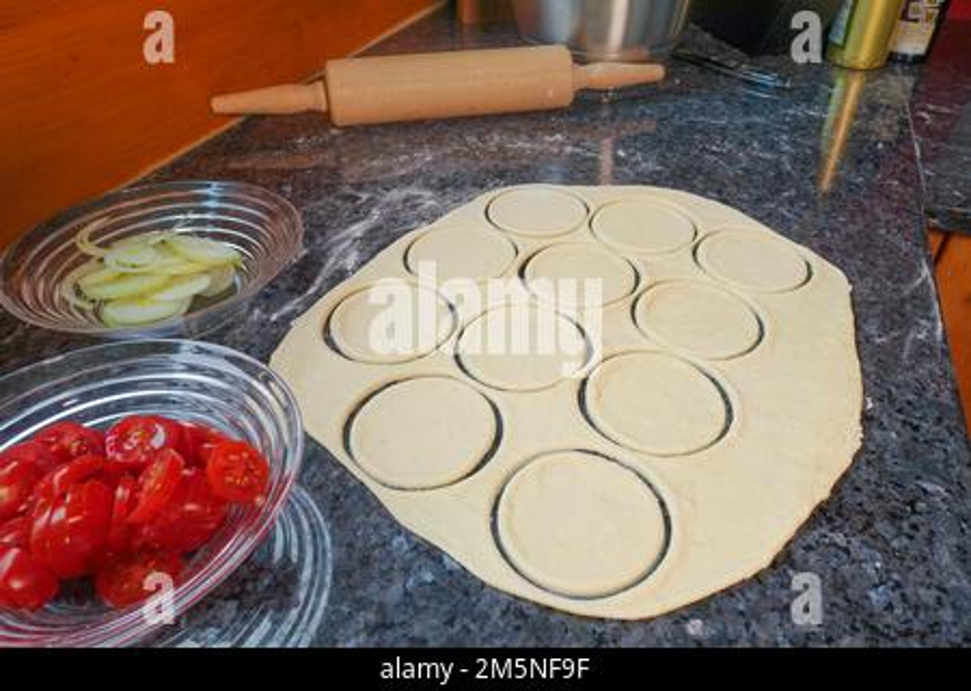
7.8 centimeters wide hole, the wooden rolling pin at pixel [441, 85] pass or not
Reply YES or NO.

YES

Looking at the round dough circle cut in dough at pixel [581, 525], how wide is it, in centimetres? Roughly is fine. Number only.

9

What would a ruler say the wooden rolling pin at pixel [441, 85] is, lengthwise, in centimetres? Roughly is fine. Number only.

41

